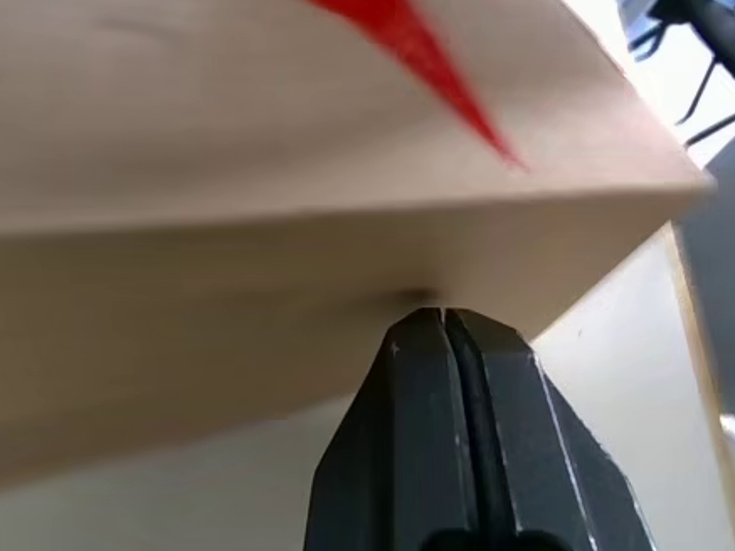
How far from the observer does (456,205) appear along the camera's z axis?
7.6 cm

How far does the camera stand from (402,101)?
84 mm

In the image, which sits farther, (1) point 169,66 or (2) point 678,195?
(2) point 678,195

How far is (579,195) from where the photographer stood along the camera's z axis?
90mm

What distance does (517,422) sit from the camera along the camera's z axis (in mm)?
66

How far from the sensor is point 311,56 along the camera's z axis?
80 millimetres

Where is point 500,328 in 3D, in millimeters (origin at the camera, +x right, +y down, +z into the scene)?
(17, 7, 83)

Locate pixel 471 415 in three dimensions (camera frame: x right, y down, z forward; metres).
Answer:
(0.011, 0.015, 0.068)

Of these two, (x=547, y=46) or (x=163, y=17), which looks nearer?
(x=163, y=17)

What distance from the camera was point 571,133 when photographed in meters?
0.099

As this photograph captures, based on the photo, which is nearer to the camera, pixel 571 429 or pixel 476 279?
pixel 571 429

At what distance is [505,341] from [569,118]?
0.139 ft

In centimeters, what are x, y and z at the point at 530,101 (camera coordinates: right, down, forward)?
(2.5, -2.7, 10.1)

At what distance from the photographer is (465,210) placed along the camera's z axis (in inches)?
3.07

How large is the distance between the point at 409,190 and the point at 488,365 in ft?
0.070

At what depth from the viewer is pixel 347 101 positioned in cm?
7.8

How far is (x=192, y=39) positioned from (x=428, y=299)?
46 millimetres

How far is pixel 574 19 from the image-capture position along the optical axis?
12.3 centimetres

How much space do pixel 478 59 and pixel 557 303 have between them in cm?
5.2

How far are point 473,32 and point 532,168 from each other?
0.097 ft

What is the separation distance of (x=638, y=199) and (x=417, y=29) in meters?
0.041
